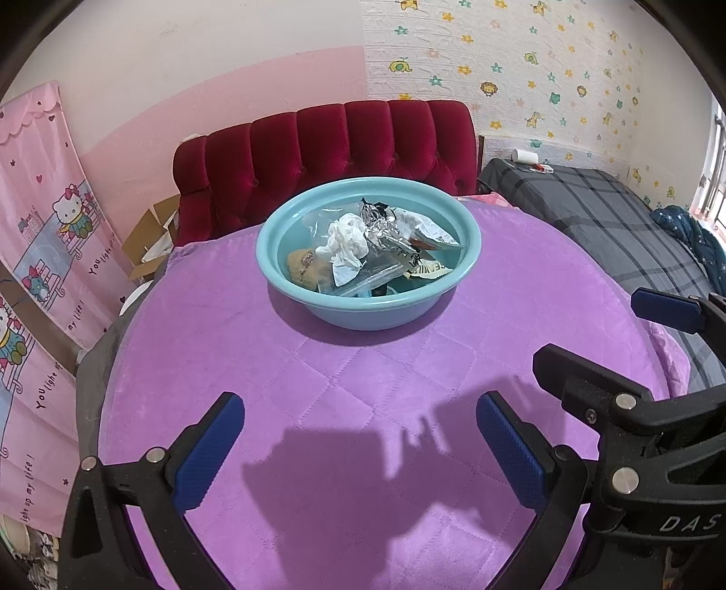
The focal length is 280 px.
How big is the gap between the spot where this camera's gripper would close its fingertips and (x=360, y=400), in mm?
160

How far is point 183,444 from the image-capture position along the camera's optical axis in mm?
71

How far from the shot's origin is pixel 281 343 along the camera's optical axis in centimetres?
33.2

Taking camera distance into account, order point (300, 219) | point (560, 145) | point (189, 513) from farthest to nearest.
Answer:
point (560, 145), point (300, 219), point (189, 513)

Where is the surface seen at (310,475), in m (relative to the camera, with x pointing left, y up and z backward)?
(0.045, -0.156, -0.233)

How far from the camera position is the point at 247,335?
0.34 meters

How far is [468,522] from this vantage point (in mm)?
188

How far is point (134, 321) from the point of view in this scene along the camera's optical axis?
1.180ft

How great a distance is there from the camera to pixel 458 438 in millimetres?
243

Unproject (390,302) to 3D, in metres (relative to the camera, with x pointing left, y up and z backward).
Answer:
(-0.028, 0.010, -0.236)

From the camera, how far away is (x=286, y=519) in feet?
0.67

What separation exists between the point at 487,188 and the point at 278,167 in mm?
967

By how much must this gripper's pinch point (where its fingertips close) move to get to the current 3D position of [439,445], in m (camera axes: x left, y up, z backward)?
(-0.080, -0.093, -0.111)

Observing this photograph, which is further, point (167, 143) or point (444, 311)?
point (167, 143)

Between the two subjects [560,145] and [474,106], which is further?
[560,145]

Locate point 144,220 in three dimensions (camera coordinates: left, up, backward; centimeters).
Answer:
(98.0, 43.1, -95.7)

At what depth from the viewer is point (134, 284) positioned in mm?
1113

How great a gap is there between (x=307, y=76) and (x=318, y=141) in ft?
1.01

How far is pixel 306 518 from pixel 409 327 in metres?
0.24

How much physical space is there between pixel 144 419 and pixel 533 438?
39.4 cm

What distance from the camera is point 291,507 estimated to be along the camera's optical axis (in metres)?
0.21

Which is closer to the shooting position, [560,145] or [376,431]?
[376,431]

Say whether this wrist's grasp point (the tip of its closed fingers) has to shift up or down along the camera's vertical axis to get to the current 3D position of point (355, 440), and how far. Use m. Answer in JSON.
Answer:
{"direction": "down", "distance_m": 0.089}

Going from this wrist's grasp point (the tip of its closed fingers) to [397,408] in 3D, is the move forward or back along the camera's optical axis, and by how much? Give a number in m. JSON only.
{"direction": "forward", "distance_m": 0.141}

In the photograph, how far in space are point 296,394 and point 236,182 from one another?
36.76 inches

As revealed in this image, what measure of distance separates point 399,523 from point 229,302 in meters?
0.35

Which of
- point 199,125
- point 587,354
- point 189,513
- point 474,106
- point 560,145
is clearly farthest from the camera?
point 560,145
